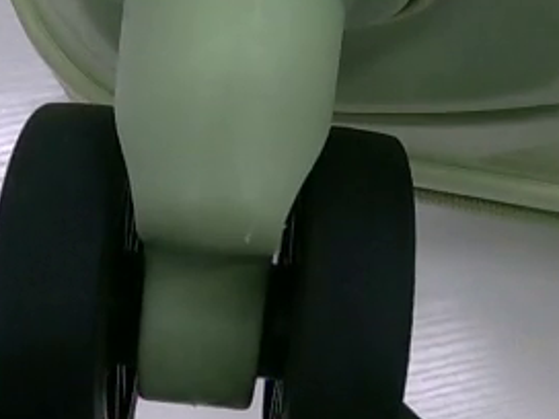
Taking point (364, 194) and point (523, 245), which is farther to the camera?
point (523, 245)

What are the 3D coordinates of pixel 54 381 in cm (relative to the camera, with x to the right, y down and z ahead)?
(-2.4, 1.8, 8.4)

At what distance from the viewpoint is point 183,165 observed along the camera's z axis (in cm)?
8.1

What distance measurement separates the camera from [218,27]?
0.079 metres

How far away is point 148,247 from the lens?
0.090 metres

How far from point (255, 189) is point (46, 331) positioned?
2.7cm

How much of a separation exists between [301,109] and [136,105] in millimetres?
17

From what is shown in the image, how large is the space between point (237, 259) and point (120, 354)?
0.019 m

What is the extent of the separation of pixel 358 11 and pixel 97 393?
5.1 cm

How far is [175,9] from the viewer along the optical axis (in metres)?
0.080

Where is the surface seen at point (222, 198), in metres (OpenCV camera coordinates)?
(-0.006, -0.001, 0.081)

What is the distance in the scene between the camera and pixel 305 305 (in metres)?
0.086

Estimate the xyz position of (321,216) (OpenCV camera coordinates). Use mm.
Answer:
(5, 1, 89)

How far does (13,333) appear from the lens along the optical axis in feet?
0.270

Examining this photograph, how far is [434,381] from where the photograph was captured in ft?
1.127

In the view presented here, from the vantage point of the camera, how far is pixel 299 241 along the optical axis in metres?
0.090

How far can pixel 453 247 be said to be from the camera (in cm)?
34.5

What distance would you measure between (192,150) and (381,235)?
0.023 m

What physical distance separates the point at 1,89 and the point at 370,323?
0.840ft
